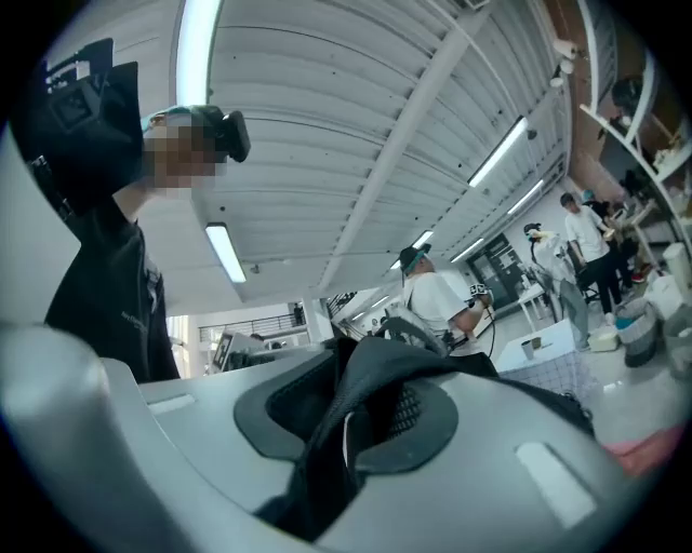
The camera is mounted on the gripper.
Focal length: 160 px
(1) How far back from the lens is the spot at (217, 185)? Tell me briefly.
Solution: Roughly 1.27 metres.
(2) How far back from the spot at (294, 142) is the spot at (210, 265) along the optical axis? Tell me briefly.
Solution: By about 0.92 metres.
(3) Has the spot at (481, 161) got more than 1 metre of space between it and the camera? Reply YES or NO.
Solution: YES.
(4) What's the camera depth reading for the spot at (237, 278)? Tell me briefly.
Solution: Depth: 2.12 metres.
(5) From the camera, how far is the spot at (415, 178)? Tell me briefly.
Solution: 2.04 metres from the camera.
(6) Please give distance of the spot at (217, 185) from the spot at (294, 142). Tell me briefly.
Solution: Close to 0.89 metres.
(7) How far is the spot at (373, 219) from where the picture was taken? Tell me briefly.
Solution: About 2.60 metres from the camera.
